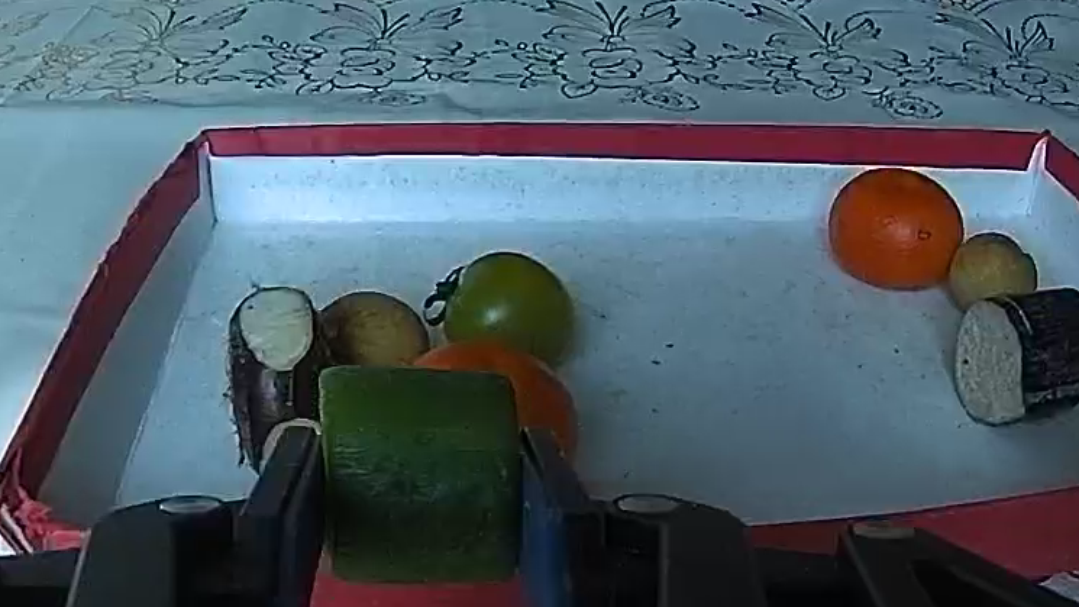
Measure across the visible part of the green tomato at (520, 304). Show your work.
Real size ≈ 3.7 cm
Edge pixels: (440, 285), (573, 318)
Apparent size = sqrt((573 - 440)^2 + (318 - 285)^2) = 137 px
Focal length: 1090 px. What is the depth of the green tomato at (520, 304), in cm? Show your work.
Depth = focal length * real size / apparent size = 1090 * 3.7 / 137 = 29.4 cm
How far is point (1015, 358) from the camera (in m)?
0.248
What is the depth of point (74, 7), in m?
0.621
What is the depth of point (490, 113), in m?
0.467
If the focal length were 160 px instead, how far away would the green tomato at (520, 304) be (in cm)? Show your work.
Depth = focal length * real size / apparent size = 160 * 3.7 / 137 = 4.3 cm
